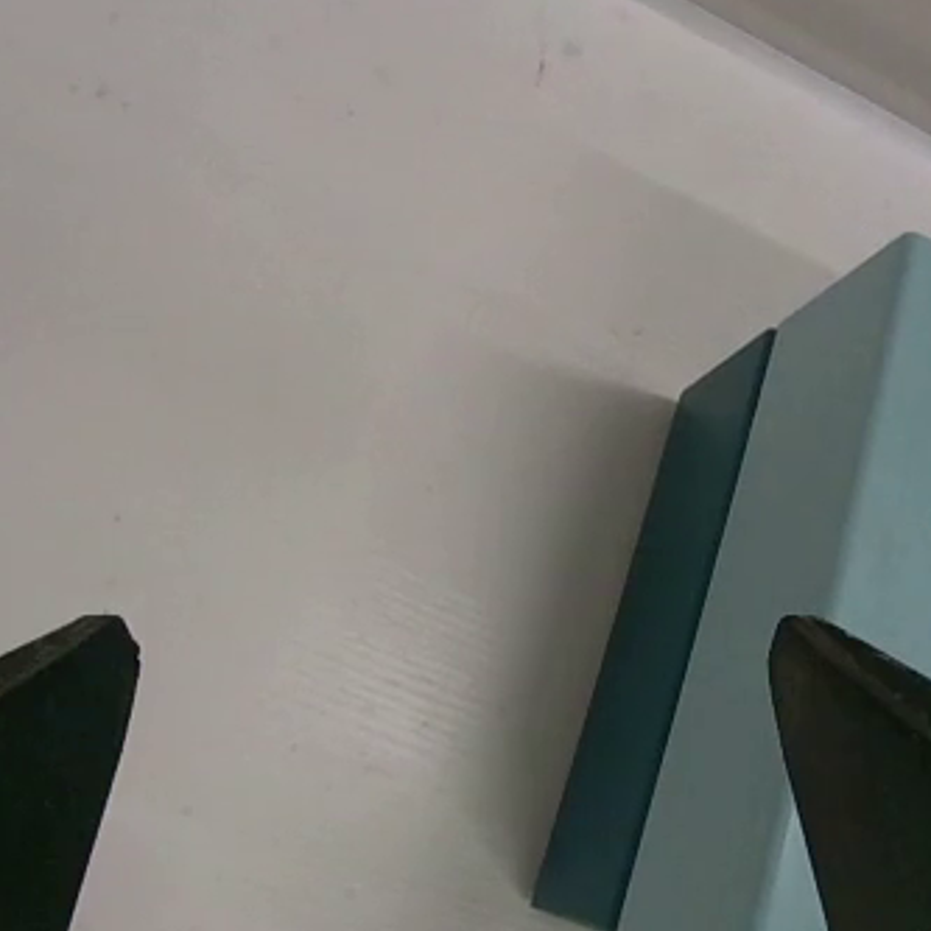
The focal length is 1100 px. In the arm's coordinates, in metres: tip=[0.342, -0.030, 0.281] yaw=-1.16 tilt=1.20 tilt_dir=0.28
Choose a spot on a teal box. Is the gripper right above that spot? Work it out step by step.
Teal box: at (929, 465)
Spot straight below the gripper: (258, 769)
Gap right in the picture ≈ 0.180 m
Gap up in the picture ≈ 0.083 m
Picture right, in the arm's axes = (cos(yaw), sin(yaw)) = (cos(-1.16), sin(-1.16)) = (0.399, -0.917)
Picture up, in the arm's axes = (-sin(yaw), cos(yaw)) = (0.917, 0.399)
Move = gap right × picture right + gap up × picture up = 0.180 × (0.399, -0.917) + 0.083 × (0.917, 0.399) = (0.148, -0.132) m
Target = tip + move = (0.342, -0.030) + (0.148, -0.132) = (0.490, -0.162) m
Distance to move = √(0.148² + (-0.132)²) = 0.198 m
Lined up (within 0.02 m)? 0.198 ≥ 0.02, so no
